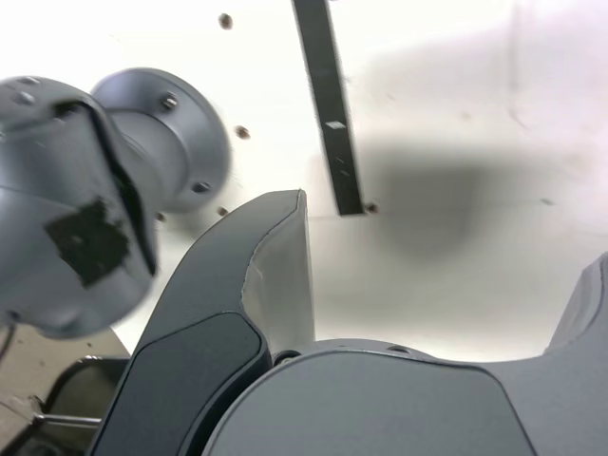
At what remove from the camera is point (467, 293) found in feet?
0.950

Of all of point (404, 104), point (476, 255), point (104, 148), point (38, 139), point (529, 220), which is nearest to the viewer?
point (38, 139)

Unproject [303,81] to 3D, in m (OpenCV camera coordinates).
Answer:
(0.001, -0.089, 0.223)

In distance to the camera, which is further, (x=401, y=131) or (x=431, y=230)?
(x=431, y=230)

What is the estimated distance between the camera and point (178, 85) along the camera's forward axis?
0.231m

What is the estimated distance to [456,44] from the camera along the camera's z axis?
0.197 m

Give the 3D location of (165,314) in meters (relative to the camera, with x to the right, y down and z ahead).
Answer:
(-0.028, 0.018, 0.076)

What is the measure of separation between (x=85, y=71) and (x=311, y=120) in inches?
6.14

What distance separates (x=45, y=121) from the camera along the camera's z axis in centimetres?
14.2

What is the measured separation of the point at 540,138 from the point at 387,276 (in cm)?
14.1

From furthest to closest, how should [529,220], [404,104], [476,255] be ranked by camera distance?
[476,255] > [529,220] > [404,104]

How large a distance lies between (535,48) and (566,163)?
0.238 feet

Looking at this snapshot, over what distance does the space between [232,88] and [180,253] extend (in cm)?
15.6

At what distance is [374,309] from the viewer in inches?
12.58

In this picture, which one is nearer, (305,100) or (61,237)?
(61,237)

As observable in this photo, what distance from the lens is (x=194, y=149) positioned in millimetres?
247

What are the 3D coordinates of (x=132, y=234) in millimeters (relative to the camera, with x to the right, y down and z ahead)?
(-89, 3, 194)

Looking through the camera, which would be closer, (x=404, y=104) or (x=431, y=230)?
(x=404, y=104)

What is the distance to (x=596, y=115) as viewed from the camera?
0.203 meters

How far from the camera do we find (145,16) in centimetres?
21.9

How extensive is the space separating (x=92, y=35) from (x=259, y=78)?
110 millimetres

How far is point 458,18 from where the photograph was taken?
0.624 feet

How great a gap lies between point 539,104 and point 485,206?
0.069 metres
